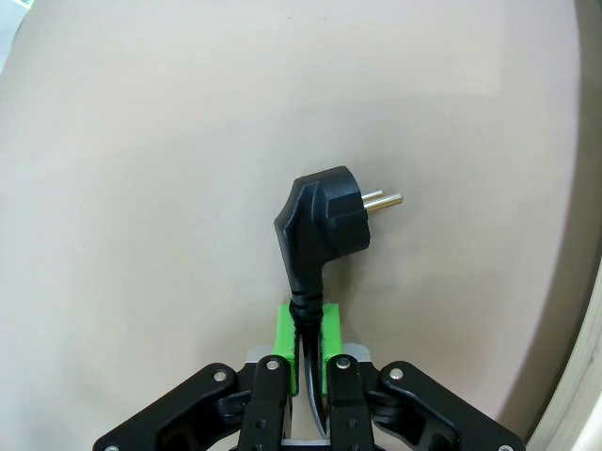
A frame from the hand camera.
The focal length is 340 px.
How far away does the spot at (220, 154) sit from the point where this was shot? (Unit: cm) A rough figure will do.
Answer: 16
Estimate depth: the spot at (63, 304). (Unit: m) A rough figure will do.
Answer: 0.17
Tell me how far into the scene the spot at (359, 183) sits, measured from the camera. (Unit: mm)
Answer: 158
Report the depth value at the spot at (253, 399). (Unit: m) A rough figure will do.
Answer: 0.09
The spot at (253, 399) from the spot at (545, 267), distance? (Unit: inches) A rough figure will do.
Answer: 6
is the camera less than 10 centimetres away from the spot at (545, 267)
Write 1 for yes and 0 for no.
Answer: 0
